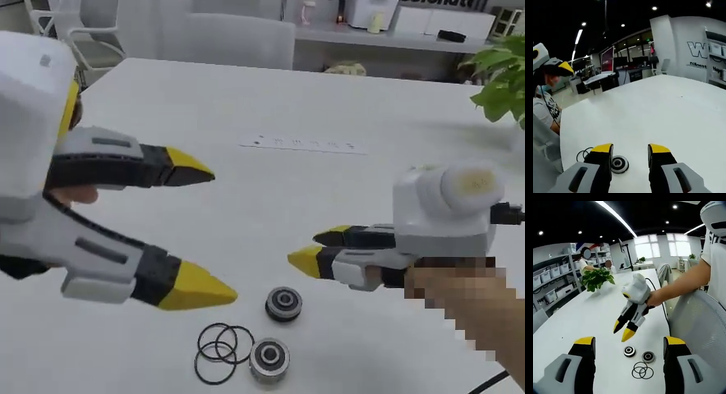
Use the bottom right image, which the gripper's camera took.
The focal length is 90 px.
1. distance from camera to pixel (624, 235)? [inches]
175.1 in
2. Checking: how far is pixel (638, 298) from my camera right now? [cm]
23.4 cm
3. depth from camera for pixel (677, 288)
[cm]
27.0 cm
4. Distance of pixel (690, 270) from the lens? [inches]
9.5 in
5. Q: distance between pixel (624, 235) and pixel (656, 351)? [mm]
5953 mm
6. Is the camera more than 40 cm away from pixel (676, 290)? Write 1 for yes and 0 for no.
0
